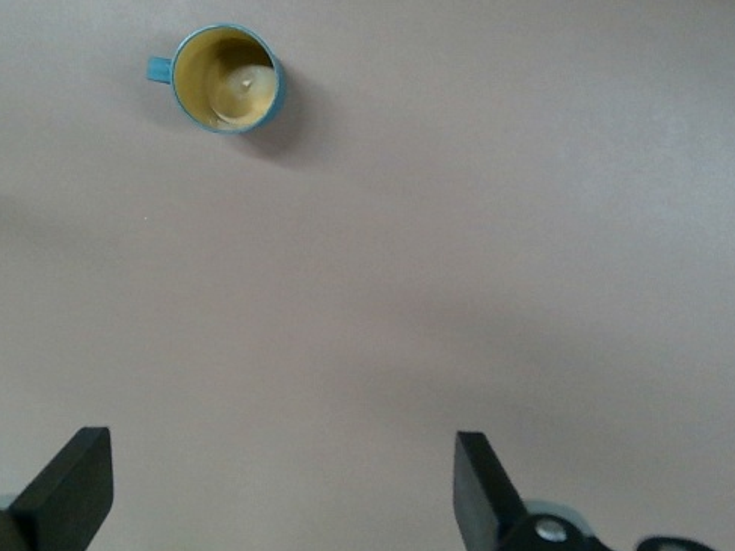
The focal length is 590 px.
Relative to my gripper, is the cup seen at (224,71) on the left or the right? Left
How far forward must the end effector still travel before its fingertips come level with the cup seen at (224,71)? 38.8 centimeters
